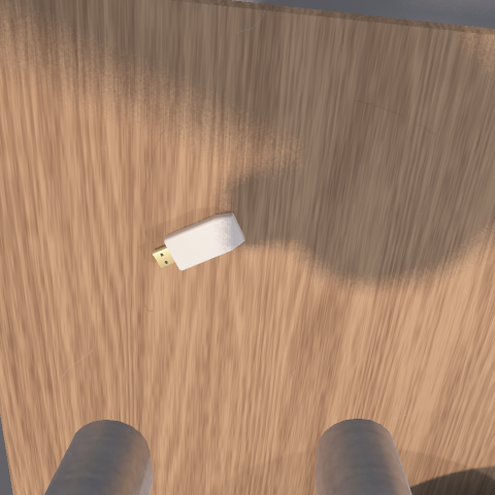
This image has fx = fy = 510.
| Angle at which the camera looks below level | 65° |
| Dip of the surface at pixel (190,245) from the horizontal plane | 0° |
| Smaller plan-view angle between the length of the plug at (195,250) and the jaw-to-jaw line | 23° |
